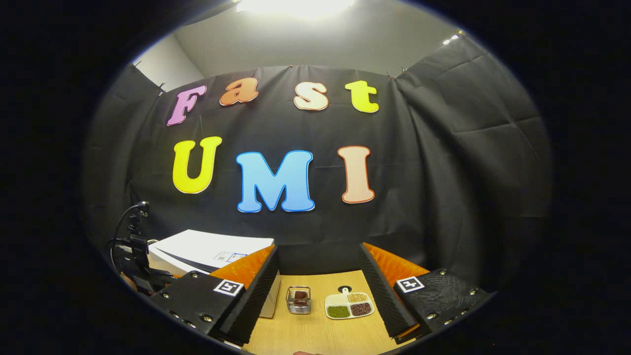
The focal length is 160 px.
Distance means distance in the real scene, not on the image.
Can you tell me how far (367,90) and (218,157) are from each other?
2.917ft

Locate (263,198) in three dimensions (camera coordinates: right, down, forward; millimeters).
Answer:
(-215, 82, 614)

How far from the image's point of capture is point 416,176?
2.259ft

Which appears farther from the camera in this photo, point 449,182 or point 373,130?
point 373,130

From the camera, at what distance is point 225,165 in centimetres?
59.2

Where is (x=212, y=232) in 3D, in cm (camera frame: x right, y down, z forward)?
(-46.0, 25.8, 54.9)

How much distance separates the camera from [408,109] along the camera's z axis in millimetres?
720

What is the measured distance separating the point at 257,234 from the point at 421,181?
0.832 m

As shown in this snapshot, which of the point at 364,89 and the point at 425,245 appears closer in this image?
the point at 425,245

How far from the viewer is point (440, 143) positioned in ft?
1.898

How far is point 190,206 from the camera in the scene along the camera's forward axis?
53.6 centimetres

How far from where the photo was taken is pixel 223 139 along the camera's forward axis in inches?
23.46

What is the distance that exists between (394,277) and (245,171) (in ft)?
2.122

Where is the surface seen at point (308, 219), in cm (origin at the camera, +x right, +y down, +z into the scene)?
(-3.3, 17.8, 63.7)

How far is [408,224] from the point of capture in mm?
679

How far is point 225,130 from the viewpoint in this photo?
60.0 cm

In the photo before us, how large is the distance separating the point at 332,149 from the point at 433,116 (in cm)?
58.3

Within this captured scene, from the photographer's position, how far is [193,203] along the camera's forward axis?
1.780ft

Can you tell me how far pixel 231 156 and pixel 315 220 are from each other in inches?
18.73

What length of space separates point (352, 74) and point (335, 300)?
50.34 inches
